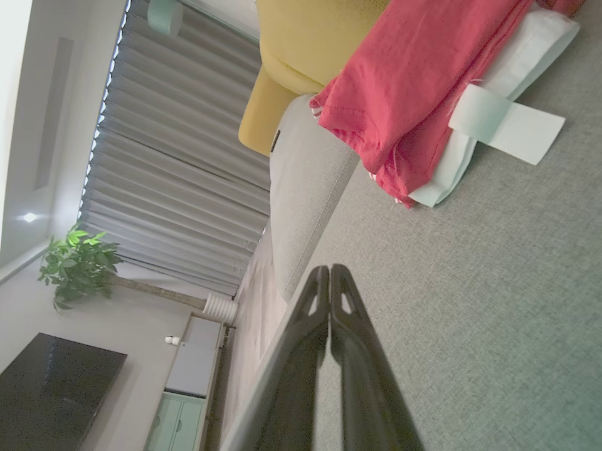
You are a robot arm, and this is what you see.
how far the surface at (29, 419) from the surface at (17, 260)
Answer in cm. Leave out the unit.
202.9
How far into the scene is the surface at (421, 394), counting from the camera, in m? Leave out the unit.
0.160
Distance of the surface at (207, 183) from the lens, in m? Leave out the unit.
3.874
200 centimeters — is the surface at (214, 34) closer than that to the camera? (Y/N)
N
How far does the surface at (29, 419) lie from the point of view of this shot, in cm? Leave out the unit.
200.5
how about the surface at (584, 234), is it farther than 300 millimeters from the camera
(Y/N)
N
